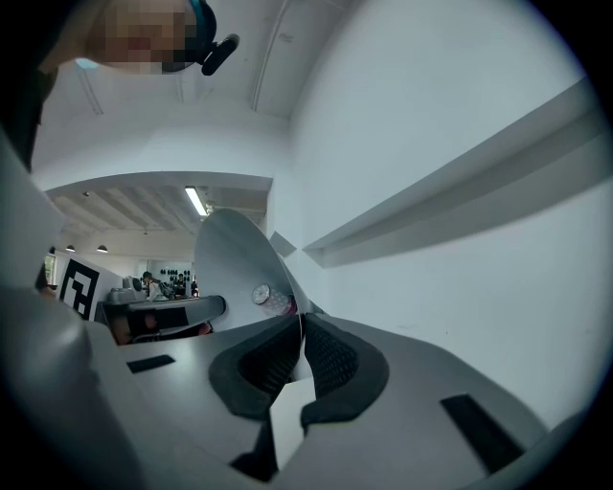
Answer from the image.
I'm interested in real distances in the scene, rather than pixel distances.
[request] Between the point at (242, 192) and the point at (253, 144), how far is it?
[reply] ~199.7 cm
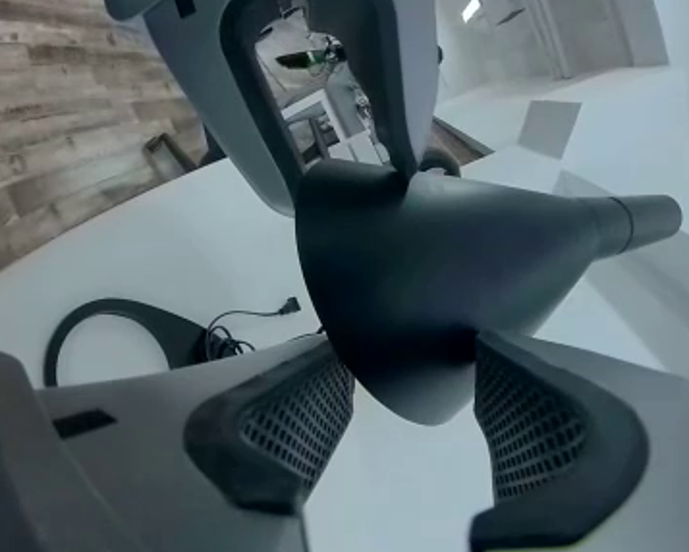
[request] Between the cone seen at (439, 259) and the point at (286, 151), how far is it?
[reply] ~7.3 cm
